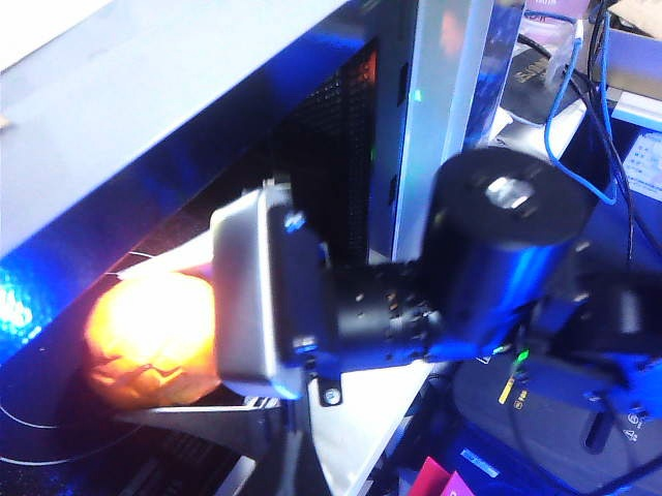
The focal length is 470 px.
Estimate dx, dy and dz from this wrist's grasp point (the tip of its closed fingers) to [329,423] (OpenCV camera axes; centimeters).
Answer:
(0.2, 7.9, 22.1)

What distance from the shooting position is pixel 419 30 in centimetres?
21.1

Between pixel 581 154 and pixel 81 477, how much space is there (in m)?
0.641

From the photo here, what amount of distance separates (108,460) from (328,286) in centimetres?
17.6

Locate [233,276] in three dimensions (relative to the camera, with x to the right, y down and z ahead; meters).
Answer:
(-0.037, 0.009, 0.161)

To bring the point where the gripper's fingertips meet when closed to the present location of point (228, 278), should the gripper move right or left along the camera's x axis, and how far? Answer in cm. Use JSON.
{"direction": "left", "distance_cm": 2.9}

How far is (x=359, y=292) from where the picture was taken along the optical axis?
229mm

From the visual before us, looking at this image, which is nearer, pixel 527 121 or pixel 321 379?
pixel 321 379

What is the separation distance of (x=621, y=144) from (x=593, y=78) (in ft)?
0.298

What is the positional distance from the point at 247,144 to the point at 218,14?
0.046 meters

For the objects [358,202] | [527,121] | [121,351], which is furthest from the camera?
[527,121]

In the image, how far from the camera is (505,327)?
0.716 feet

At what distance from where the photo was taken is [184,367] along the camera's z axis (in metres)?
0.221

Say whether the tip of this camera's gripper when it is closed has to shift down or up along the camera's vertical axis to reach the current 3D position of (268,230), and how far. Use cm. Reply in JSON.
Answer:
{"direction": "up", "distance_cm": 4.4}

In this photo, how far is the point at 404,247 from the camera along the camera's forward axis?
1.141ft

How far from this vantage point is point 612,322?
0.201 meters

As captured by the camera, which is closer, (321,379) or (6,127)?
(6,127)

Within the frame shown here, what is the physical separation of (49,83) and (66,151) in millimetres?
33

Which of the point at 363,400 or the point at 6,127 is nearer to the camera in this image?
the point at 6,127

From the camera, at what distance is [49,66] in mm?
133

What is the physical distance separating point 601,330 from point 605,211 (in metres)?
0.536

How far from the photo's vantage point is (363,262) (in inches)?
12.97

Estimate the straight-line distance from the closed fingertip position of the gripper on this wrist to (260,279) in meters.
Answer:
0.068

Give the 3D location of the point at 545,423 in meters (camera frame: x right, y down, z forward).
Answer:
(0.249, 0.211, 0.572)

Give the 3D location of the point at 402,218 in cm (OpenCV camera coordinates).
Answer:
(4.3, -2.1, 32.2)

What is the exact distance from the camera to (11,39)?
0.462ft

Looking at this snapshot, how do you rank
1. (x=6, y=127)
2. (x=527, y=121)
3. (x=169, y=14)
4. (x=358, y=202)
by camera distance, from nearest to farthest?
(x=6, y=127) → (x=169, y=14) → (x=358, y=202) → (x=527, y=121)
